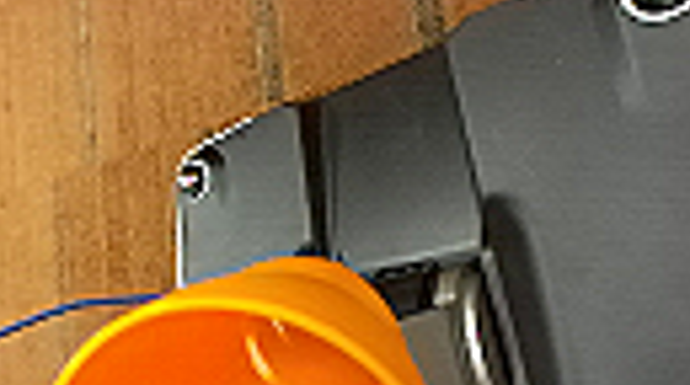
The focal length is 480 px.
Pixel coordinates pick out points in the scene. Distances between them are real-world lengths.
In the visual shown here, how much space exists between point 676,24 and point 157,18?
107.1 cm

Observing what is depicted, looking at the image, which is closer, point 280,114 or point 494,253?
point 494,253

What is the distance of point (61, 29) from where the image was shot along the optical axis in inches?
51.73

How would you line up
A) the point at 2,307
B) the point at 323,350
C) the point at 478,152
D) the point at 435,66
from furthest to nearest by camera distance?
the point at 2,307 > the point at 435,66 > the point at 478,152 > the point at 323,350

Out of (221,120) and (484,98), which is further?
(221,120)

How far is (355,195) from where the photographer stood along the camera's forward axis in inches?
22.08

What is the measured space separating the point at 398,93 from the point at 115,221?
870 mm

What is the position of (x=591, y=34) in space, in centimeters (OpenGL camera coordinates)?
(20.8, 13.4, -41.8)

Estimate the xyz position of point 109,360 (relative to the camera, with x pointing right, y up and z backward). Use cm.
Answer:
(-6.1, -4.4, -12.2)

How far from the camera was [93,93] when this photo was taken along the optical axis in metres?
1.23

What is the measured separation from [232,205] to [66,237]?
2.736 feet

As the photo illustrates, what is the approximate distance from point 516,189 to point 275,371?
0.32m

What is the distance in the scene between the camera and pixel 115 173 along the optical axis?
1.16 metres

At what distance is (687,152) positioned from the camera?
14.81 inches

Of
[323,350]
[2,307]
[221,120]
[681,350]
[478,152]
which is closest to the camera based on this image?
[323,350]

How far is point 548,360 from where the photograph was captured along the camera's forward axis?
37.8 centimetres

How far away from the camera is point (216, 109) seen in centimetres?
103.2

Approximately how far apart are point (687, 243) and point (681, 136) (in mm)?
82

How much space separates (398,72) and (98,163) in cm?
92.9

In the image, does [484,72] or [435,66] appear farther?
[435,66]

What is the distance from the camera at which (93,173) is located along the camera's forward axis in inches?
47.23

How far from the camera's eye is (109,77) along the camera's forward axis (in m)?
1.20

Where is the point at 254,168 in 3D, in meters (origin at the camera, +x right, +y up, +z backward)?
(-0.115, 0.030, -0.607)
